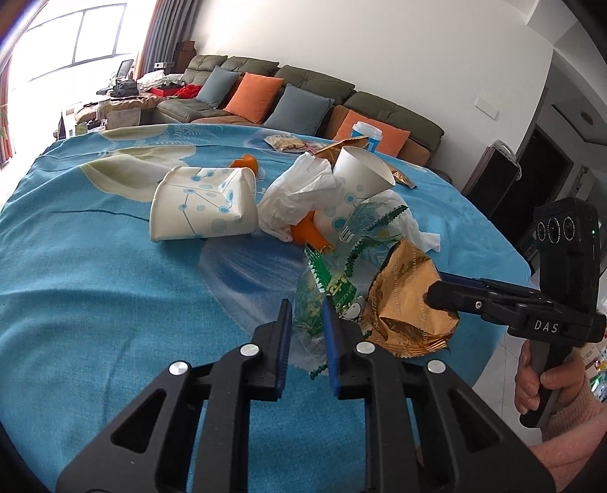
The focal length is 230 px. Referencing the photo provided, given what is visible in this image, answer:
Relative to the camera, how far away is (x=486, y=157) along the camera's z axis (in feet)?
3.530

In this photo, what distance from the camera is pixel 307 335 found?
129mm

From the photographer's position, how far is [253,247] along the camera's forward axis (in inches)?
6.82

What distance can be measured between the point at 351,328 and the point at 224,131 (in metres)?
0.354

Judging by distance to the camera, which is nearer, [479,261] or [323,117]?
[479,261]

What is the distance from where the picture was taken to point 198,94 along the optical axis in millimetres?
1739

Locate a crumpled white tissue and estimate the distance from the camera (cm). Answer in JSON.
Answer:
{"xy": [300, 197], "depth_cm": 16.2}

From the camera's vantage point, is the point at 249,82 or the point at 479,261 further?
the point at 249,82

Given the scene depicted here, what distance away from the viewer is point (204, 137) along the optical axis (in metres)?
0.305

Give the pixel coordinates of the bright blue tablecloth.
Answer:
(95, 288)

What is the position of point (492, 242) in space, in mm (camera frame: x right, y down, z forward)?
(406, -5, 389)

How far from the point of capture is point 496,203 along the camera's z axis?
1.083m

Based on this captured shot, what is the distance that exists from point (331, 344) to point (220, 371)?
1.61 inches

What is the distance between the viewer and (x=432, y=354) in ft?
0.478

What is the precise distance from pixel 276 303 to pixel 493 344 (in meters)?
0.228

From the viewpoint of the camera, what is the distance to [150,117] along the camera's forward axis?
5.331ft

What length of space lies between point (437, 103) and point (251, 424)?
1.853m

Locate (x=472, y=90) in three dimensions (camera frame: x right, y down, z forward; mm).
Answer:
(1167, -1084, 1054)

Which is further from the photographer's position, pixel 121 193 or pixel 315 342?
pixel 121 193
